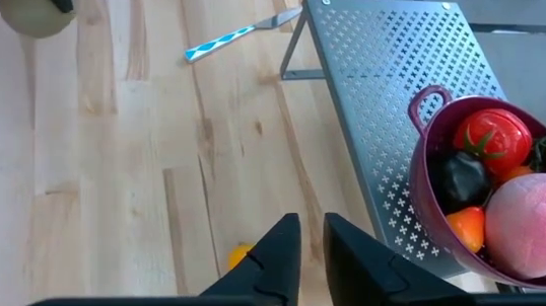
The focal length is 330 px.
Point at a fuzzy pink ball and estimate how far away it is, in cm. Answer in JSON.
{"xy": [534, 250], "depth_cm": 20.2}
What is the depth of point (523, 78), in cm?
199.0
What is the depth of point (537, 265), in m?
0.204
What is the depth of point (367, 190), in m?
0.295
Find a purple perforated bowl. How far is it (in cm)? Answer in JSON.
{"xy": [436, 132], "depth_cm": 26.3}
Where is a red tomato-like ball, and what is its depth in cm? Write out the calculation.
Pixel: (493, 136)
Edges: (467, 118), (525, 159)
Apparent size = √((525 - 467)² + (159 - 118)²) = 71 px
True size ≈ 5.2 cm
Depth = focal length · true size / apparent size = 330 · 5.2 / 71 = 24.2 cm
